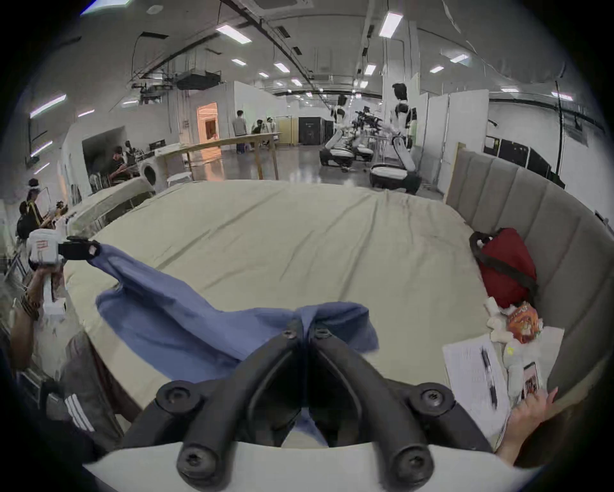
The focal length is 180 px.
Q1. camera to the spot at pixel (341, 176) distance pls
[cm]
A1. About 295.3 centimeters.

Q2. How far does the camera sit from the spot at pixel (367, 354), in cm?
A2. About 25.4 centimeters.

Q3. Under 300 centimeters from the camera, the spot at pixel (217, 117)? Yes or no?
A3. No.

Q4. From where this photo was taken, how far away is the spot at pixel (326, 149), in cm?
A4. About 341.9 centimeters.

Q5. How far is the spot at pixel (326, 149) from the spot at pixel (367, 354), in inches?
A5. About 152.0 inches.

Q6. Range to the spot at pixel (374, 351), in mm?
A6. About 257 millimeters.

